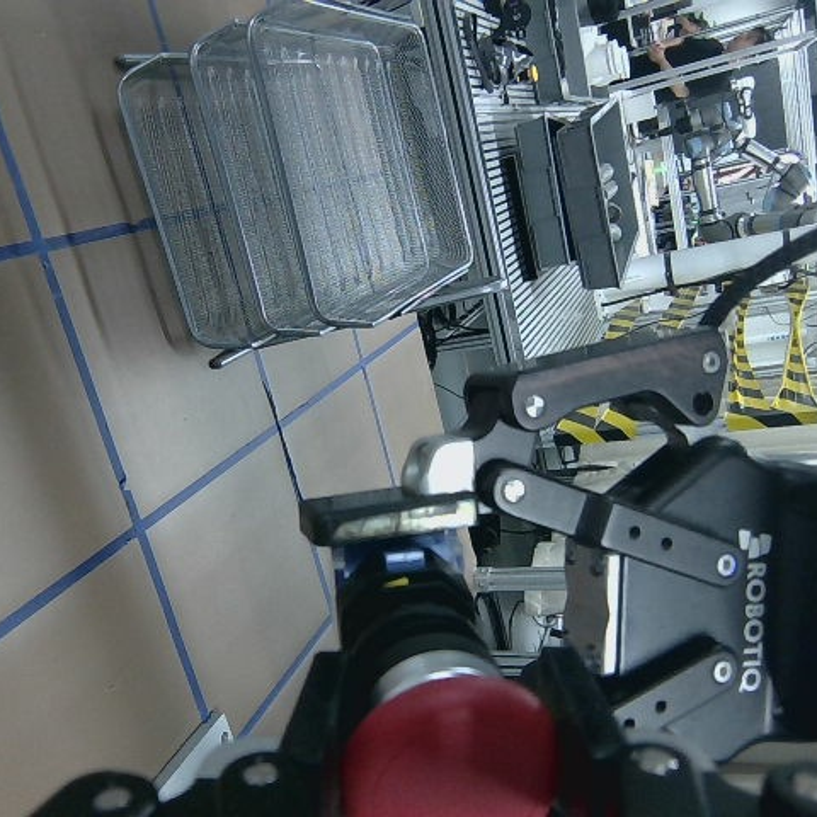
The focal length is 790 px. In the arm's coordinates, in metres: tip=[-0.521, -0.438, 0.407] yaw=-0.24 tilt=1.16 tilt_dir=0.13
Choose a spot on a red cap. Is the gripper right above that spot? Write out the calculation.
Red cap: pixel (460, 748)
Going straight down, the gripper lands at: (440, 694)
Gap right in the image ~ -0.030 m (measured parallel to the ground, though from here the point appears right of the landing spot)
Gap up in the image ~ -0.004 m
Image right, in the arm's axes = (cos(yaw), sin(yaw)) = (cos(-0.24), sin(-0.24)) = (0.971, -0.238)
Image up, in the arm's axes = (-sin(yaw), cos(yaw)) = (0.238, 0.971)
Move = gap right * image right + gap up * image up = -0.030 * (0.971, -0.238) + (-0.004) * (0.238, 0.971) = (-0.030, 0.003) m
Target = tip + move = (-0.521, -0.438) + (-0.030, 0.003) = (-0.551, -0.435) m
Length of the move = sqrt((-0.030)**2 + 0.003**2) = 0.030 m
Lined up (within 0.02 m)? 0.030 >= 0.02, so no
